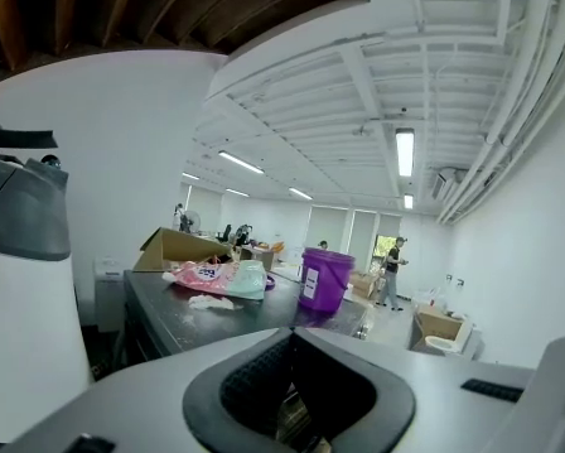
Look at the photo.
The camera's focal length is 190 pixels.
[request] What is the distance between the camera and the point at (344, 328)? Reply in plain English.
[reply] The point at (344, 328) lies at roughly 0.41 m from the camera.
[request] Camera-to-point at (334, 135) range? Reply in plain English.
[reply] In camera coordinates, the point at (334, 135) has a depth of 2.56 m.
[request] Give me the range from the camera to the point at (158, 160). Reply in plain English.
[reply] Along the camera's viewing axis, the point at (158, 160) is 1.24 m out.
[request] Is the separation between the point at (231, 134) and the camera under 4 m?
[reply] yes
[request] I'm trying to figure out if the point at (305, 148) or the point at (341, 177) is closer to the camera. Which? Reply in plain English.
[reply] Between the point at (305, 148) and the point at (341, 177), the lens is nearest to the point at (305, 148).
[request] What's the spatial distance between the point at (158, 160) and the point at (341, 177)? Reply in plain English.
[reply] The 3D distance between the point at (158, 160) and the point at (341, 177) comes to 3.52 m.
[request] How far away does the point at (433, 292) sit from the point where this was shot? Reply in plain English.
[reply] Relative to the camera, the point at (433, 292) sits at a depth of 3.46 m.
